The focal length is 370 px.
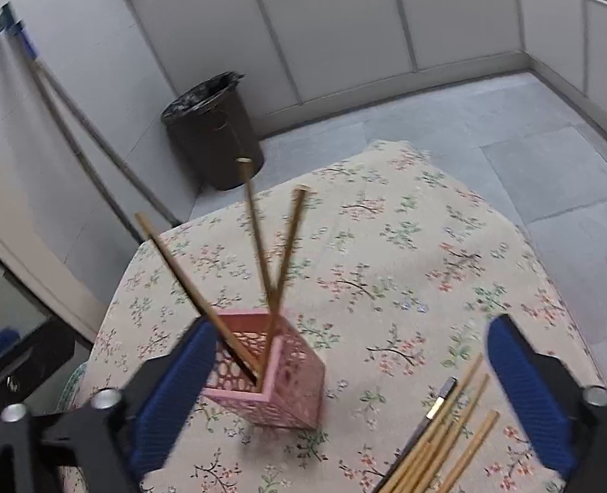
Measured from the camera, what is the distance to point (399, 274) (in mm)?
376

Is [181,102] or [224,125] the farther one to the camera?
[181,102]

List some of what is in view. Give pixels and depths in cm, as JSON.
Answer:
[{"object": "grey tiled floor", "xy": [570, 180], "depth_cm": 68.2}]

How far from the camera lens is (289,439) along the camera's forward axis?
1.022 feet

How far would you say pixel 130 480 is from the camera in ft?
0.182

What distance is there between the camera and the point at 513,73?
3.478 feet

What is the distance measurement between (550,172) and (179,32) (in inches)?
46.17

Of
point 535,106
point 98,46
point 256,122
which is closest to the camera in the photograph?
point 98,46

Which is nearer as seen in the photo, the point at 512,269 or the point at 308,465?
the point at 308,465

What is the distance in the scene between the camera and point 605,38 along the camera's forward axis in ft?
1.708

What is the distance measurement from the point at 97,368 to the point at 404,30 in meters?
1.183

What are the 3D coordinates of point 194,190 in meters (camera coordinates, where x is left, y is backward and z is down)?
(0.373, -1.215, -0.186)

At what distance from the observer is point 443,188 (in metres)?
0.451

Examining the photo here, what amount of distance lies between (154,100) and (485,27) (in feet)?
3.638

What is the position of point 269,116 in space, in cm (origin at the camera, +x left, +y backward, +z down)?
(12.7, -125.4, -45.8)

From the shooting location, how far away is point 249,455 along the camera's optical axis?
0.313 metres

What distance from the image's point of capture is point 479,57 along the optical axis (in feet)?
3.401

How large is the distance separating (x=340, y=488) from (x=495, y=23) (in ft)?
4.241
